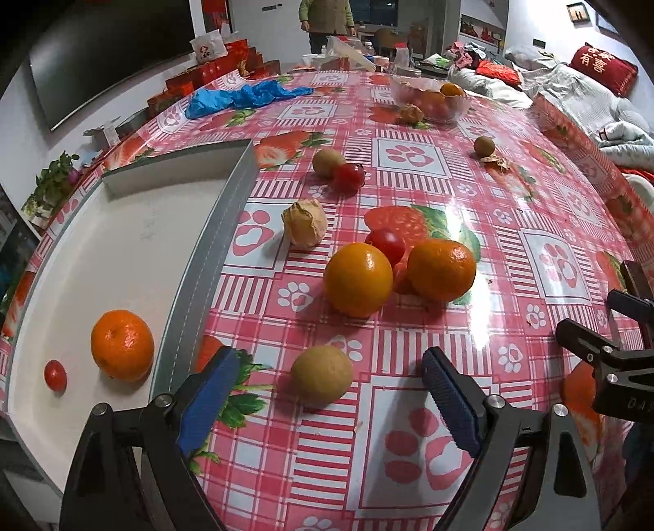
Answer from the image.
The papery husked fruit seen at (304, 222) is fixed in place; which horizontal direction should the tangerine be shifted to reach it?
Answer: right
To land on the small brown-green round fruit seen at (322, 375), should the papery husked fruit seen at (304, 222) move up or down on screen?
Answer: down
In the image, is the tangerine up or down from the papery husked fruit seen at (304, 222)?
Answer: down
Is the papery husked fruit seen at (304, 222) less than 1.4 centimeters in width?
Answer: no
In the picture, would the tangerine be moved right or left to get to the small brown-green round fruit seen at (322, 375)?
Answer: right
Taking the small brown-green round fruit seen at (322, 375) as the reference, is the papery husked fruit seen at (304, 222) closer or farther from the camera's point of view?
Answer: farther
